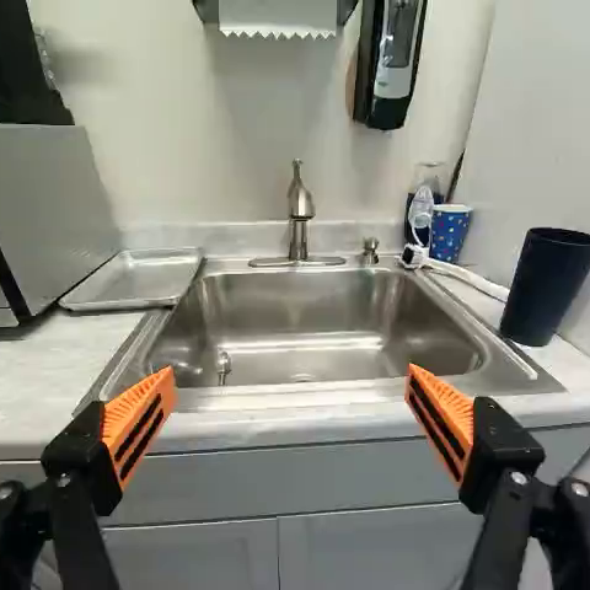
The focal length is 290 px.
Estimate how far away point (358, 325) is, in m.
0.812
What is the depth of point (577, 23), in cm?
42.6
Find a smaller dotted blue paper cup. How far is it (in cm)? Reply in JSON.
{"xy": [448, 232], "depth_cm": 70.6}
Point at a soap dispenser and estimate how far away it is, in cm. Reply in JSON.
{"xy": [389, 63], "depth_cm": 60.8}
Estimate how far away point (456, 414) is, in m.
0.132
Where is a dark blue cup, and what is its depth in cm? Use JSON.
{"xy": [551, 287], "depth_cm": 41.3}
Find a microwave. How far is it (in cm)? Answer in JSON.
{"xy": [32, 221], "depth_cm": 50.7}
